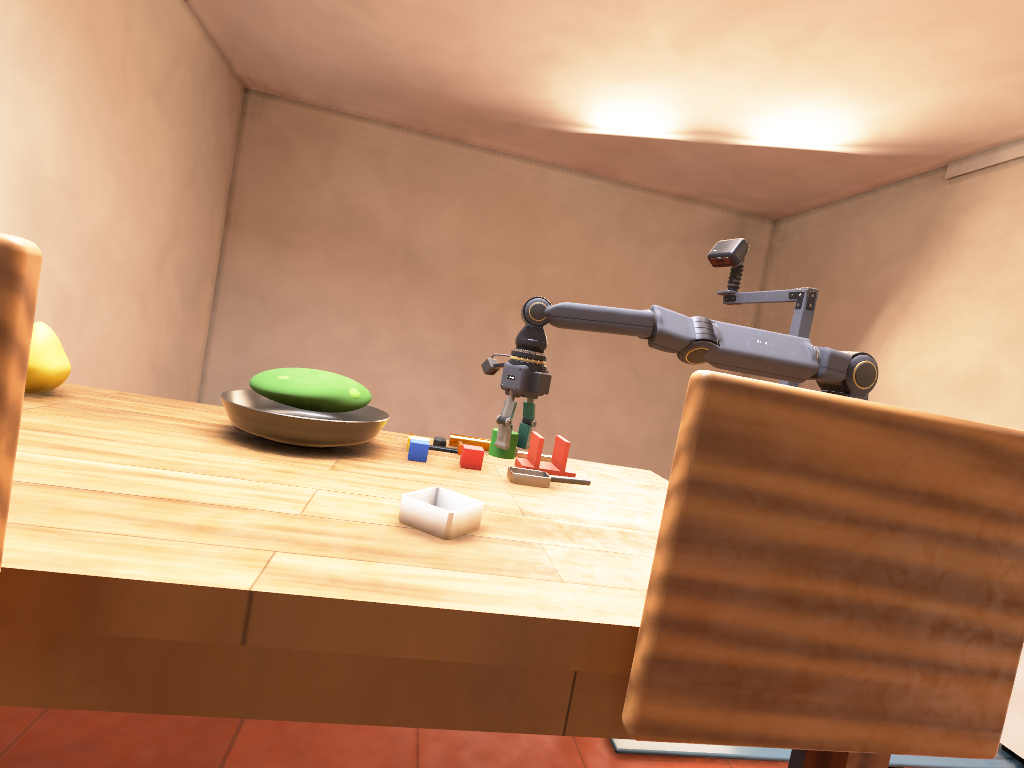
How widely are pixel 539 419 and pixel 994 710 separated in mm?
4025

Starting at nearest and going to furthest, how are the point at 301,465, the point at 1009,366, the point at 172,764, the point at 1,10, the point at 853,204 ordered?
the point at 301,465, the point at 172,764, the point at 1,10, the point at 1009,366, the point at 853,204

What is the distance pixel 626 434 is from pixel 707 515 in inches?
170.33

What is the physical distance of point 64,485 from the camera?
755mm

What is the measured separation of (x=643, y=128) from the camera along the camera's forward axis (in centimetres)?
354.3

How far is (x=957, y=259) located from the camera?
3.12 metres

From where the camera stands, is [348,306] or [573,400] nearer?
[348,306]

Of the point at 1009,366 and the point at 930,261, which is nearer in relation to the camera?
the point at 1009,366

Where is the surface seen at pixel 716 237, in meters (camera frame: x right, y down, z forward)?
(1.800, -1.290, 4.785)

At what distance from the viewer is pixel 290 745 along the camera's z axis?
4.418ft

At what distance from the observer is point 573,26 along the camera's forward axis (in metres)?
2.61

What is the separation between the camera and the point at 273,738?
1.36 metres

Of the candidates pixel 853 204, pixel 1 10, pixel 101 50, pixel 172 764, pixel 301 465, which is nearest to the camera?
pixel 301 465

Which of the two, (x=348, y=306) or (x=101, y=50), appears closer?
(x=101, y=50)

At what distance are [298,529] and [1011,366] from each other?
346.4 cm

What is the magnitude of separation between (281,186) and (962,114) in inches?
168.67

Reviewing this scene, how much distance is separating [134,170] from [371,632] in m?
3.18

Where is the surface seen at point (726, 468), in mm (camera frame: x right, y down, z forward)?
(221, 87, 560)

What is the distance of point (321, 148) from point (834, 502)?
447.4 centimetres

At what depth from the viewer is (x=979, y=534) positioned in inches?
24.42

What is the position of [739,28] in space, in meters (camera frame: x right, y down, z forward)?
(1.009, -1.576, 2.410)

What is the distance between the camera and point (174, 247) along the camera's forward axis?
11.135 ft

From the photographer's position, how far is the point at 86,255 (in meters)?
2.55
